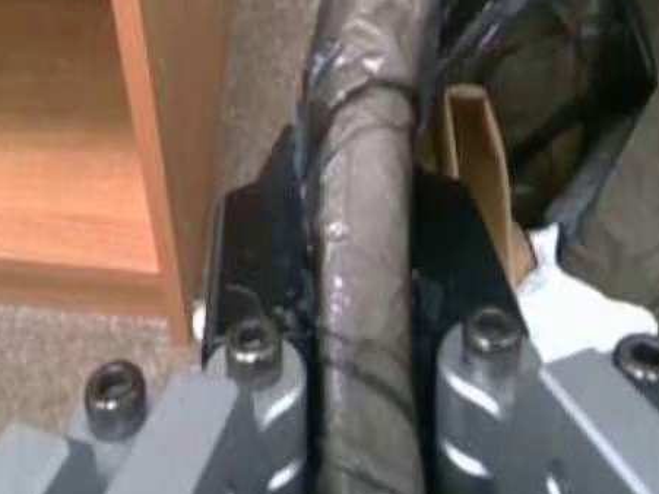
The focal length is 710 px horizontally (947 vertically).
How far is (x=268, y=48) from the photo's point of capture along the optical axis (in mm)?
635

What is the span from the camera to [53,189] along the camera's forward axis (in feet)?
1.602

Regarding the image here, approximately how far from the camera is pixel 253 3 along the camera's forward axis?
0.651 m

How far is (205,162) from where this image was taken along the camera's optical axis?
1.736 ft

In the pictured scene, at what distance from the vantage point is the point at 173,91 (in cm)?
39.9

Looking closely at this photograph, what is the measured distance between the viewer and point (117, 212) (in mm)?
486

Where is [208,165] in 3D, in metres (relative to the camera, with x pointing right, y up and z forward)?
(-0.092, 0.047, 0.541)

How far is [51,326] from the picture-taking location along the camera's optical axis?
0.527 metres

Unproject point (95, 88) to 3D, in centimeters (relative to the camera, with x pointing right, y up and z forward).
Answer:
(-17.7, 9.0, 52.9)

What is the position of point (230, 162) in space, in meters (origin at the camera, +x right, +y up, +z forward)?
(-0.082, 0.053, 0.592)

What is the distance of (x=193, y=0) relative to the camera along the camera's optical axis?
0.438 meters

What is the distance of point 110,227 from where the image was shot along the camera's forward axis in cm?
48.0
